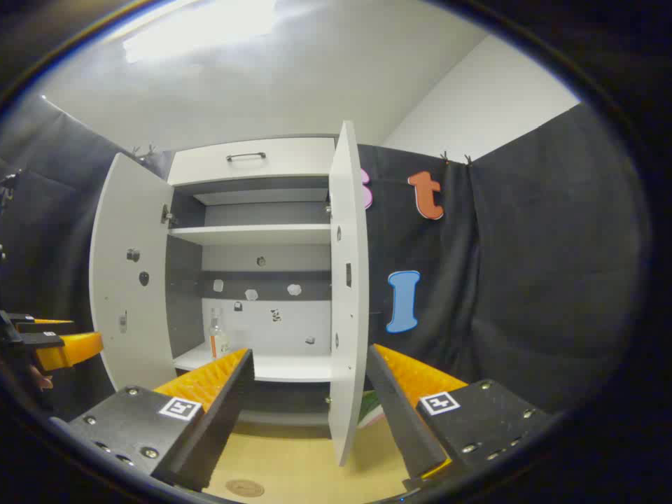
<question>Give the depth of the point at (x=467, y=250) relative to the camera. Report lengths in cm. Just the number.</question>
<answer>102.6</answer>
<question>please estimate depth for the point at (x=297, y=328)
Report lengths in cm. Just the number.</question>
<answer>78.5</answer>
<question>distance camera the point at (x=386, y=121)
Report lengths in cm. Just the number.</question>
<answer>222.5</answer>
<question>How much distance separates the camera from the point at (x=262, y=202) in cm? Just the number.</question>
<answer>79.6</answer>
